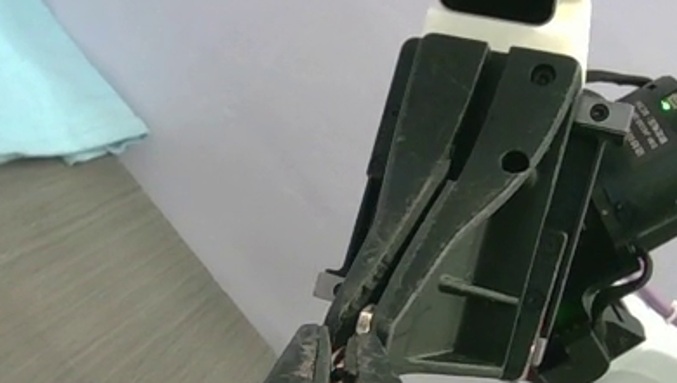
Input: Is the spot at pixel <414, 267> or the spot at pixel <141, 125> the nearer one?
Output: the spot at pixel <414, 267>
Input: Compute the depth of the spot at pixel <37, 137> in camera coordinates. I need it in cm.
Output: 73.7cm
Input: quick check: the spot at pixel <479, 354> or the spot at pixel <2, 330> closer to cam?
Output: the spot at pixel <479, 354>
Input: I want to know how far the spot at pixel <433, 132> is from the camera. I need it in cm.
Output: 22.5cm
Input: What's the depth of the spot at pixel <318, 54> in this frame? I need it in cm.
Output: 81.1cm
Input: Please determine how far apart the spot at pixel <37, 137> and the spot at pixel <318, 54> are. I need it in cm.
Output: 29.7cm
Input: Next, the distance between the spot at pixel <479, 354> and the spot at pixel <141, 125>. I need it in cm.
Output: 72.5cm
